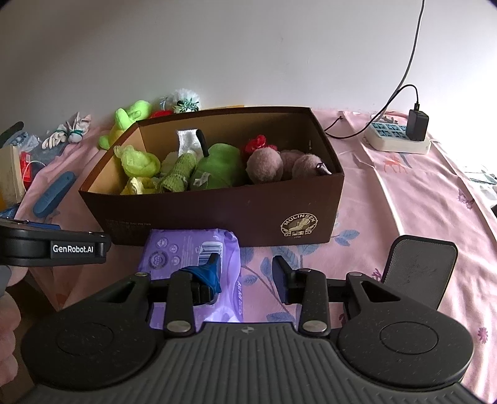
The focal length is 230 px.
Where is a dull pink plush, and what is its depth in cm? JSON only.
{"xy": [264, 164], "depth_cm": 23.6}
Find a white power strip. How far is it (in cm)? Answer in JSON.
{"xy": [384, 136], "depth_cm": 43.3}
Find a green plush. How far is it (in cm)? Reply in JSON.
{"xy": [175, 181], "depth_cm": 26.6}
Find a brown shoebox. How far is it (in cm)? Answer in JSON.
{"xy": [290, 212], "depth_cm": 24.3}
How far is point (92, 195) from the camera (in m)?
0.234
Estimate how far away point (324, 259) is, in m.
0.275
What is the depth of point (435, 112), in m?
0.566
